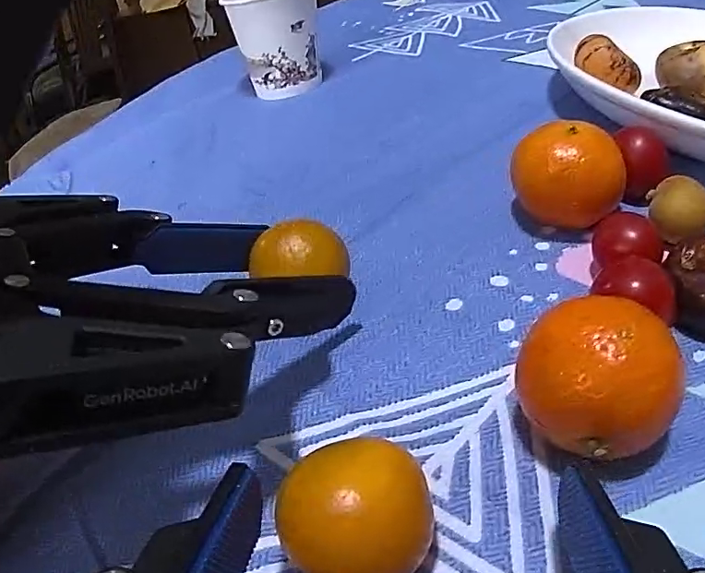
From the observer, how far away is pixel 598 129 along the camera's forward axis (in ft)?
0.683

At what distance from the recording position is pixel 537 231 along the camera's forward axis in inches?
8.91

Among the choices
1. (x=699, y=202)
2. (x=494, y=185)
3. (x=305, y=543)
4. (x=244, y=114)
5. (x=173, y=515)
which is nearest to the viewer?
(x=305, y=543)

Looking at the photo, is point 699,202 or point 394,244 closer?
point 699,202

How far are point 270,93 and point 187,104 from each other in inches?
2.93

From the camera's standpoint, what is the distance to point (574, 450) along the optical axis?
136 millimetres

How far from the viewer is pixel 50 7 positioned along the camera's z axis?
0.085 metres

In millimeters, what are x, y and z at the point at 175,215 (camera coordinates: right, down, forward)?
(-97, -39, 300)

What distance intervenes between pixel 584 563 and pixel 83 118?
2009mm

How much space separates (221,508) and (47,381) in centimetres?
4.1

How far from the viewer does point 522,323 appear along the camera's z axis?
190mm

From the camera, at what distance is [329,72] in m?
0.437

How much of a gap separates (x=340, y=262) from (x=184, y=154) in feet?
0.688

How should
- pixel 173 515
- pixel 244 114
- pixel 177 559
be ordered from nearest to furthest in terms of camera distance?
pixel 177 559
pixel 173 515
pixel 244 114

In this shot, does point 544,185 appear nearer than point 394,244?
Yes

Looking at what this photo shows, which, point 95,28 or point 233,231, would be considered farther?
point 95,28

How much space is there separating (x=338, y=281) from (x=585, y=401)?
8.9 cm

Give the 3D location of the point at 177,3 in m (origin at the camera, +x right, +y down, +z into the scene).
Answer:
(-0.510, -0.804, 1.421)

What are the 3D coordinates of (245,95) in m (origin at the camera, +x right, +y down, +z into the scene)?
(-0.085, -0.150, 0.424)

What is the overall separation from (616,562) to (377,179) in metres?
0.230

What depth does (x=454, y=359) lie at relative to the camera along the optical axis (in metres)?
0.184

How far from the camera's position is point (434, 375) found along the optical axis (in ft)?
0.596

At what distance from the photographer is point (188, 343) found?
12.0 cm
